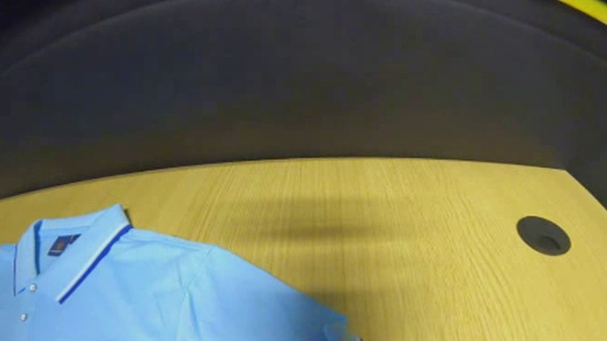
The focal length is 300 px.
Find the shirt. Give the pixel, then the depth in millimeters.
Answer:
(114, 336), 140 millimeters

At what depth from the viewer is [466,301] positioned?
6.21 inches

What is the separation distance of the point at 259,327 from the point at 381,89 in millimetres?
244

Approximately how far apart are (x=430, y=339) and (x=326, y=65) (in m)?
0.257

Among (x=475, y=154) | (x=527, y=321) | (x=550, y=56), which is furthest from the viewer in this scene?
(x=475, y=154)

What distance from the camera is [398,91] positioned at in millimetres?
263

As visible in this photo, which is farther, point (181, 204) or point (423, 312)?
point (181, 204)

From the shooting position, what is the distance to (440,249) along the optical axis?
0.653 ft

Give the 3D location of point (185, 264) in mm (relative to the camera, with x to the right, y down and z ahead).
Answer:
(-89, 73, 194)

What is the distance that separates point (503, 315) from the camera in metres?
0.143

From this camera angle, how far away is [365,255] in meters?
0.200

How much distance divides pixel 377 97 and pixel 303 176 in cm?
11.2

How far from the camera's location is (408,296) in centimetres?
16.7

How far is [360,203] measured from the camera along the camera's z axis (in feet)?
0.817

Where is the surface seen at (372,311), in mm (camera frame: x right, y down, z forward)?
(43, 99, 160)

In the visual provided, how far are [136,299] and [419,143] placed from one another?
0.311 meters

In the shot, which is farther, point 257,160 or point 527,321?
point 257,160

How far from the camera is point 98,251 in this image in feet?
0.671
